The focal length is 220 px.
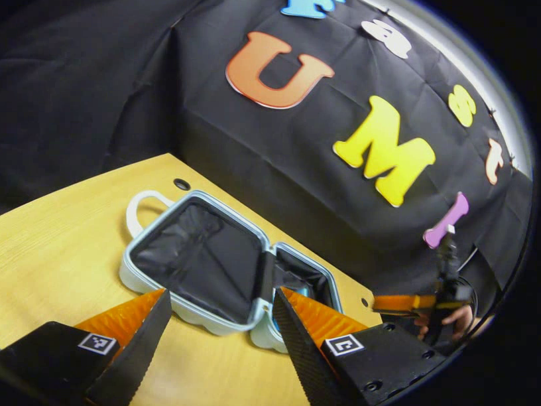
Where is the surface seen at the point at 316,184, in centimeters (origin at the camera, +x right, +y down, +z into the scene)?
(14.8, -6.5, 65.9)

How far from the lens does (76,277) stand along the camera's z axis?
16.0cm

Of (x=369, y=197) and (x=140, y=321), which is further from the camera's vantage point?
(x=369, y=197)

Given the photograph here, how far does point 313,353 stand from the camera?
0.07 metres

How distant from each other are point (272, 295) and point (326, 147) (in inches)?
19.76

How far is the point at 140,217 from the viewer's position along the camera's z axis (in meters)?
0.33

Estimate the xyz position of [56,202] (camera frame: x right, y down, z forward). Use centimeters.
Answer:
(-32.7, -0.3, 19.9)

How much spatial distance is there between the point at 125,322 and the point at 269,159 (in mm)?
609

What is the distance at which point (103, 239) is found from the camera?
0.23 m

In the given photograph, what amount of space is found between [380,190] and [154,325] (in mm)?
737

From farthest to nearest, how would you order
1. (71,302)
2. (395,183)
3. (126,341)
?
(395,183) > (71,302) > (126,341)

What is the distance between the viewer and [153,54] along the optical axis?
1.422 ft

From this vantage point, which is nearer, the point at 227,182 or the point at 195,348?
the point at 195,348

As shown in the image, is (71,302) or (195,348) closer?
(71,302)

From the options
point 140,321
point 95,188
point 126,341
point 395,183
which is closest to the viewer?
point 126,341

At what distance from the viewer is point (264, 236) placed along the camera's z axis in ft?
1.51

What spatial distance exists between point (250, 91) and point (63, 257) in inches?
25.58

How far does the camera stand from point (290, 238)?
71.5cm

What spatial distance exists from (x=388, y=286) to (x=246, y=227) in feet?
2.69

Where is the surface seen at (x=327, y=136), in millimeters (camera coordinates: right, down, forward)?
(181, -228, 604)

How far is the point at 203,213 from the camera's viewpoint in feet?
1.36

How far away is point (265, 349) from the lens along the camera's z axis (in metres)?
0.28

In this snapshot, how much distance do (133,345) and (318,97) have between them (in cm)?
70.2
